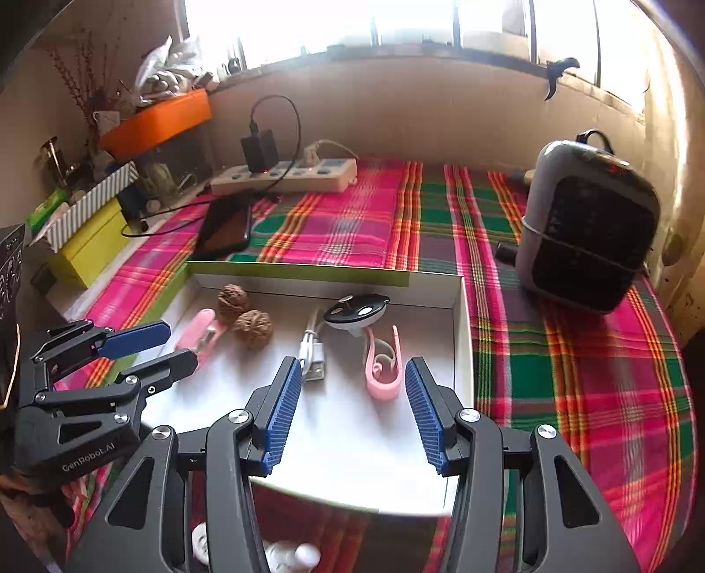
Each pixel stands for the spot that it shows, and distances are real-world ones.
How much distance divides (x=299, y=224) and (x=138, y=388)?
245 millimetres

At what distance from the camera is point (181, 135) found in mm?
405

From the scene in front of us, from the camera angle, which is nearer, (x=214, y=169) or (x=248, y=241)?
(x=248, y=241)

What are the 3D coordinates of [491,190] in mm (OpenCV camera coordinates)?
(207, -156, 339)

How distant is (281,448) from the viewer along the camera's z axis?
78 millimetres

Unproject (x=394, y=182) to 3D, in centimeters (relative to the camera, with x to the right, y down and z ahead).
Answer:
(6.3, -16.5, 36.8)

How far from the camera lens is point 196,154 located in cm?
46.8

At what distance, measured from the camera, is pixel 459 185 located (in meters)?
0.353

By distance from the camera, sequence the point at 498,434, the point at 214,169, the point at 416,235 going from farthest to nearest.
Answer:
the point at 214,169 > the point at 416,235 > the point at 498,434

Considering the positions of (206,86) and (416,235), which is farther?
(206,86)

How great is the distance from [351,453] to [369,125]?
1.592 ft

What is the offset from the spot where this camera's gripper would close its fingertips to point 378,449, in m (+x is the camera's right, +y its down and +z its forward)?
(0.014, 0.051, 0.007)

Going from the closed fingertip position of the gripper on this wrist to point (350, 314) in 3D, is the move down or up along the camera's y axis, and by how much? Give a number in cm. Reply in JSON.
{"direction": "up", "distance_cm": 2.4}

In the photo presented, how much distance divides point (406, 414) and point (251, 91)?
1.968 ft

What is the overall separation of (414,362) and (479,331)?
0.329 ft

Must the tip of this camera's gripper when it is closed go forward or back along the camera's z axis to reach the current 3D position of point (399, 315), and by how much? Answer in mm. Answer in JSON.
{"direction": "forward", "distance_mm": 69}

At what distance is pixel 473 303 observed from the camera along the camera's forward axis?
203mm

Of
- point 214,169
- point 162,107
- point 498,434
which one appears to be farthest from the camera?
point 214,169

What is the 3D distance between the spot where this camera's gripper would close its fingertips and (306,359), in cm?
4.9

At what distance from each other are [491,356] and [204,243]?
320 mm

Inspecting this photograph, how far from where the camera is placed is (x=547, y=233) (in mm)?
154

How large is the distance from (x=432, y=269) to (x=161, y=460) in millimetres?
232

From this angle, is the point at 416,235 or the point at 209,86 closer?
the point at 416,235

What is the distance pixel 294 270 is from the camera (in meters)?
0.201

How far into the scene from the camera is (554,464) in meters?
0.047

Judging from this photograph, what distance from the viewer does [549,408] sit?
0.133 metres

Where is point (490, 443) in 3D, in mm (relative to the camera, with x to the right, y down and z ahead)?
(40, 42, 62)
